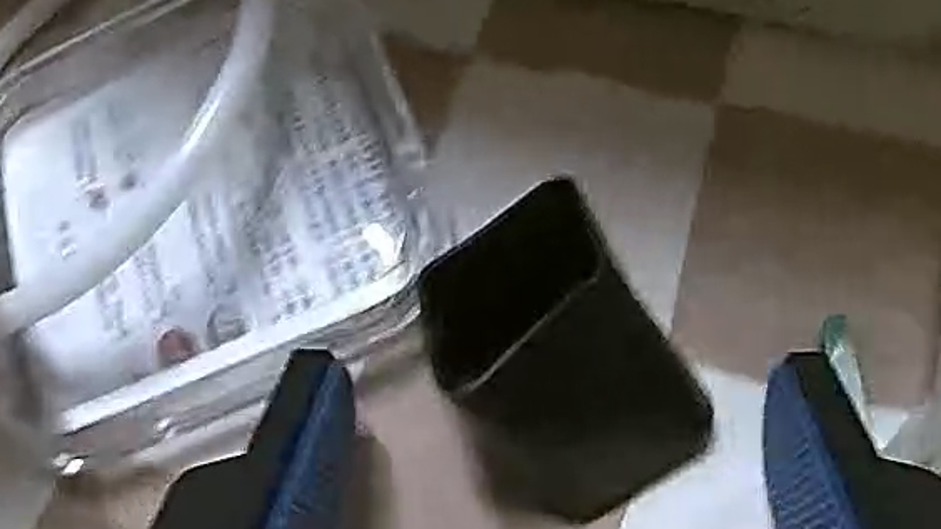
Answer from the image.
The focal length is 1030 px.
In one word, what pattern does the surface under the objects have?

Checkered

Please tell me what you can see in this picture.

A black, open-ended rectangular object lies between your two blue and black gripper fingers on a brown and white checkered surface, beside a clear plastic box with printed text and a white handle.

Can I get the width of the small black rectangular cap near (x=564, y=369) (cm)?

2.3 centimetres

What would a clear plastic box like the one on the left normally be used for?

It is normally used for storing or carrying things.

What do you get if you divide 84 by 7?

Dividing 84 by 7 gives 12.

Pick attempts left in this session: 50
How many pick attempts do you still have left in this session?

50 pick attempts

